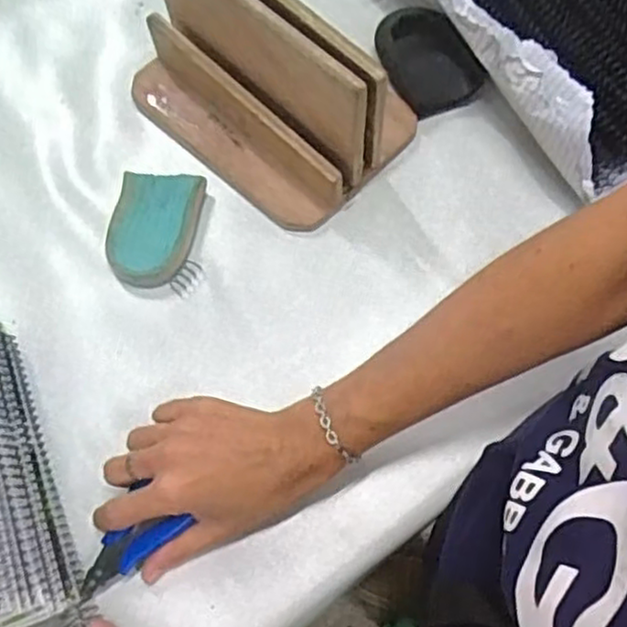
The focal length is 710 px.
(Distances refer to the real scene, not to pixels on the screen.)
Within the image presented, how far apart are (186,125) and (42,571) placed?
0.339 metres

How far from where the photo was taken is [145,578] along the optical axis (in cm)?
44.4

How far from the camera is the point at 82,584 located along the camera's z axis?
1.454 ft

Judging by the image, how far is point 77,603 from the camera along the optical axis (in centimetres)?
43.8

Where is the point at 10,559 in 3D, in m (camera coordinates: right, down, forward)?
(-0.160, 0.130, 0.372)

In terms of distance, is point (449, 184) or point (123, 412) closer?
point (123, 412)

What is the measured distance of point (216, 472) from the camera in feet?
1.364

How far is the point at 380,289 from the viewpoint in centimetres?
51.8

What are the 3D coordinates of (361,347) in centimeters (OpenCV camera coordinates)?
(3.4, 2.5, 50.3)

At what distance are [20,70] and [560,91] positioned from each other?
0.417m

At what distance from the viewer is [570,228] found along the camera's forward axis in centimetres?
35.3

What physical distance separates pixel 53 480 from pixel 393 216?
1.000 feet

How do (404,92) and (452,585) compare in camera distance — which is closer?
(452,585)

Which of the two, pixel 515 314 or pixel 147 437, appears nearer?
pixel 515 314

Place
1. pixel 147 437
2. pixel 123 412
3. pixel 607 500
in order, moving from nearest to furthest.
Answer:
1. pixel 607 500
2. pixel 147 437
3. pixel 123 412

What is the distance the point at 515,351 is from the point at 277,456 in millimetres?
155

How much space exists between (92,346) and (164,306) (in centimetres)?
5.8

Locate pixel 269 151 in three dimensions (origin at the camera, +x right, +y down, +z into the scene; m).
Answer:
(-0.033, -0.122, 0.546)

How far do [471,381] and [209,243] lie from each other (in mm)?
241

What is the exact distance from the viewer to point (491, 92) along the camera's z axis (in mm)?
563

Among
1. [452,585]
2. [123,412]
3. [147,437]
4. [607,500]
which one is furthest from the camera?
[123,412]

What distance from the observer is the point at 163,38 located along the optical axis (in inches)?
21.67

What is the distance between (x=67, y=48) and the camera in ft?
1.943
